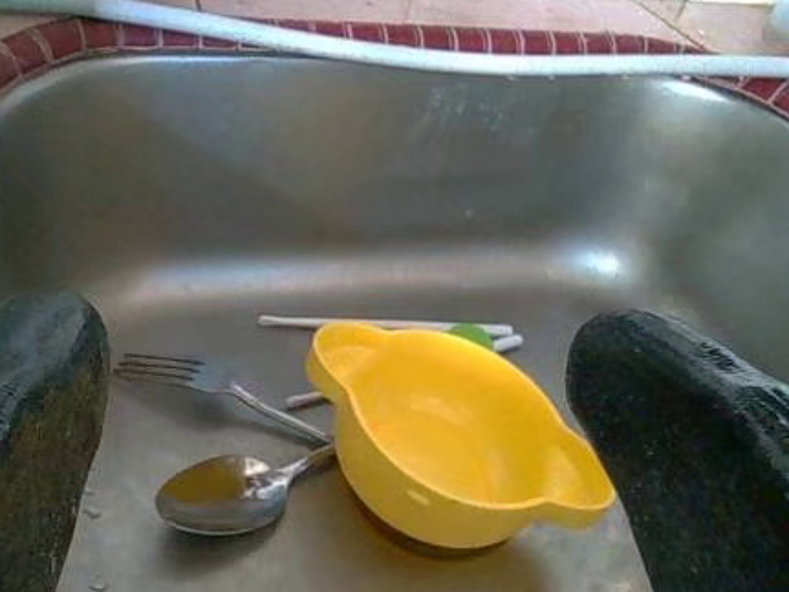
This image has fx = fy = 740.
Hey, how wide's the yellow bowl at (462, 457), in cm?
12.0 cm or so.
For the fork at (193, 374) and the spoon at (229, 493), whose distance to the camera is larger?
The fork is deeper.
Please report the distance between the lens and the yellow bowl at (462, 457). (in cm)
I'd say 34.4 cm.
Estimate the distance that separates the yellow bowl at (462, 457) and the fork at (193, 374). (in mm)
I get 139 mm.
